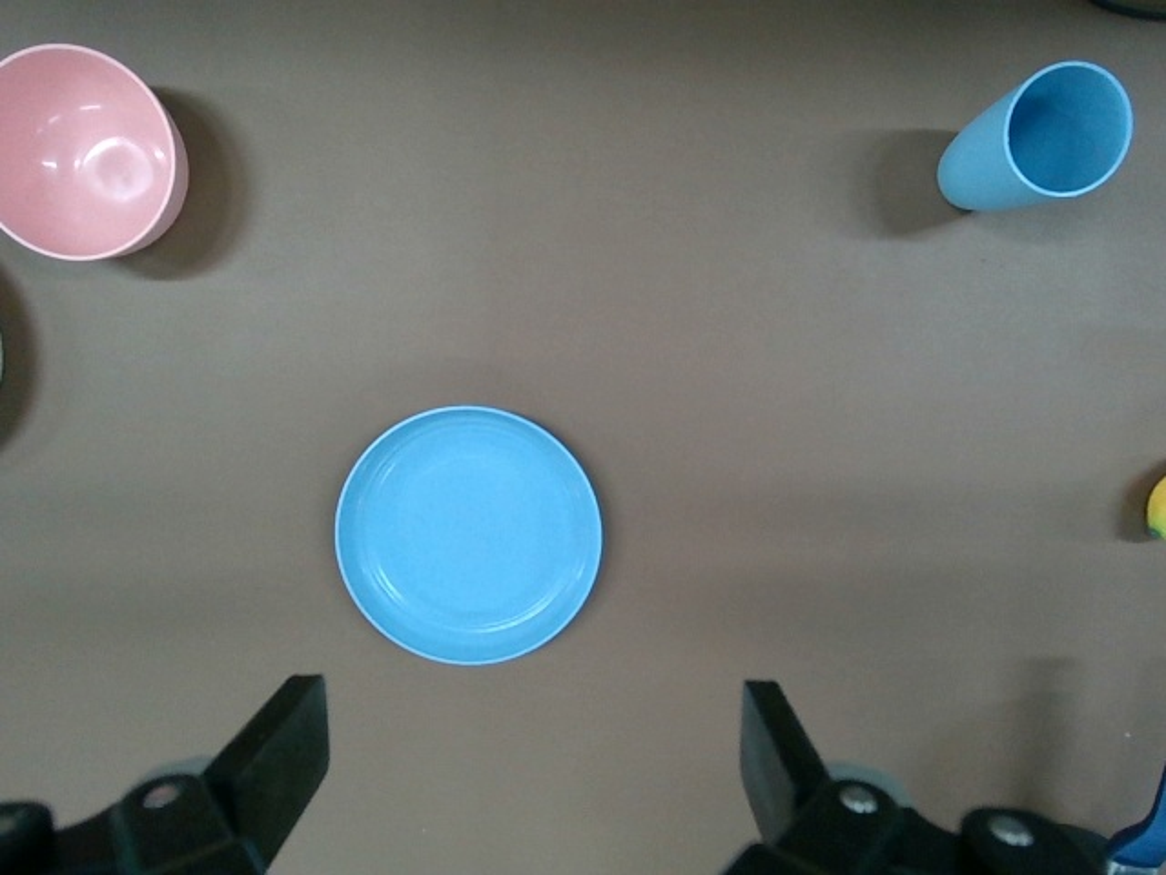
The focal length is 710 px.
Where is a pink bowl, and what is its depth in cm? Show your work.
Position in the image: (92, 146)
Edge pixels: (93, 50), (93, 259)
Apparent span = 259 - 50 = 209 px
True span ≈ 13.5 cm
Depth = focal length · true span / apparent span = 710 · 13.5 / 209 = 45.9 cm
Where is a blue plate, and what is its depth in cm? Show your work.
Position in the image: (467, 514)
Edge pixels: (336, 535), (600, 535)
Apparent span = 600 - 336 = 264 px
True span ≈ 19.9 cm
Depth = focal length · true span / apparent span = 710 · 19.9 / 264 = 53.5 cm
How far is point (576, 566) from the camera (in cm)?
53.9
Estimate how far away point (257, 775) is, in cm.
11.7
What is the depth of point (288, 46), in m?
0.501
